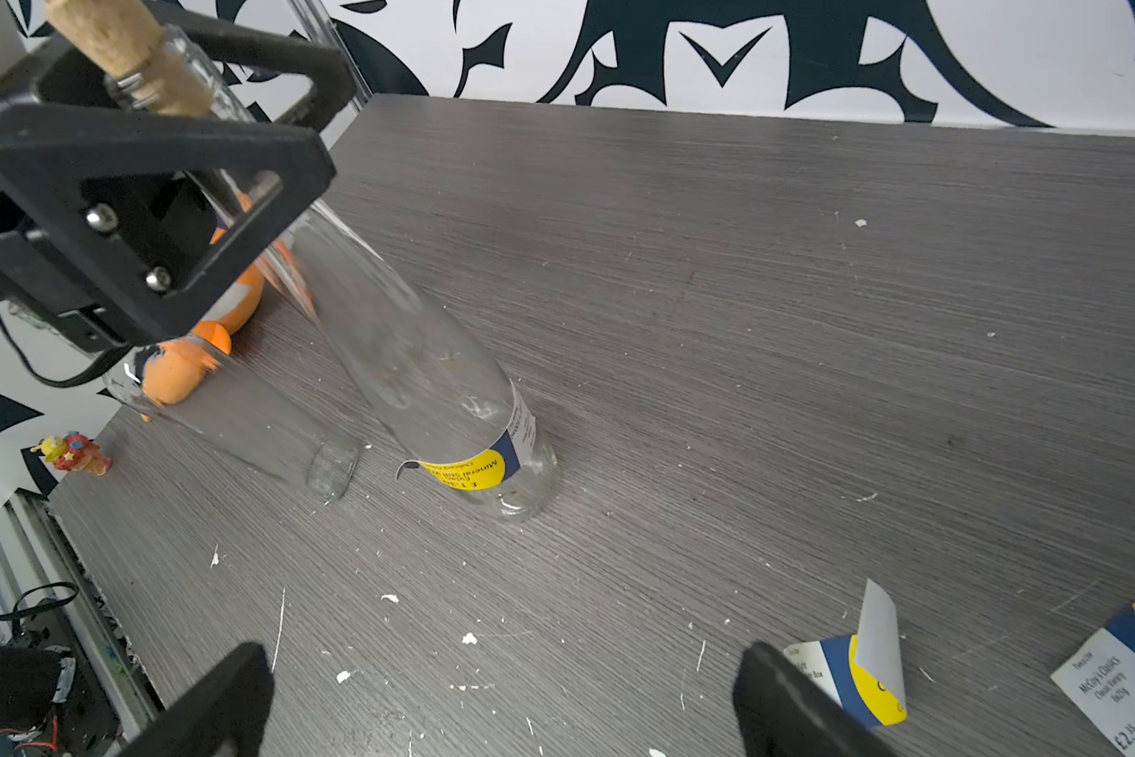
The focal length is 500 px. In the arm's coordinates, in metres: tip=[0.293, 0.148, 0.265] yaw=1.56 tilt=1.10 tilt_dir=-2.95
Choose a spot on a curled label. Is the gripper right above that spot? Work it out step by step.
Curled label: pixel (864, 671)
Going straight down, the gripper lands at: (672, 722)
Error right in the image ≈ 0.098 m
Error up in the image ≈ 0.017 m
Image right, in the arm's axes = (cos(yaw), sin(yaw)) = (cos(1.56), sin(1.56)) = (0.011, 1.000)
Image up, in the arm's axes = (-sin(yaw), cos(yaw)) = (-1.000, 0.011)
Move = error right * image right + error up * image up = 0.098 * (0.011, 1.000) + 0.017 * (-1.000, 0.011) = (-0.016, 0.098) m
New position = tip + move = (0.293, 0.148) + (-0.016, 0.098) = (0.277, 0.246) m
Distance to move = sqrt((-0.016)^2 + 0.098^2) = 0.099 m
Lined up (within 0.02 m)? 0.099 >= 0.02, so no
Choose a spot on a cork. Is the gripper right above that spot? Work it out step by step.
Cork: pixel (92, 7)
Going straight down, the gripper lands at: (672, 722)
Error right in the image ≈ -0.076 m
Error up in the image ≈ 0.125 m
Image right, in the arm's axes = (cos(yaw), sin(yaw)) = (cos(1.56), sin(1.56)) = (0.011, 1.000)
Image up, in the arm's axes = (-sin(yaw), cos(yaw)) = (-1.000, 0.011)
Move = error right * image right + error up * image up = -0.076 * (0.011, 1.000) + 0.125 * (-1.000, 0.011) = (-0.126, -0.075) m
New position = tip + move = (0.293, 0.148) + (-0.126, -0.075) = (0.167, 0.073) m
Distance to move = sqrt((-0.126)^2 + (-0.075)^2) = 0.147 m
Lined up (within 0.02 m)? 0.147 >= 0.02, so no
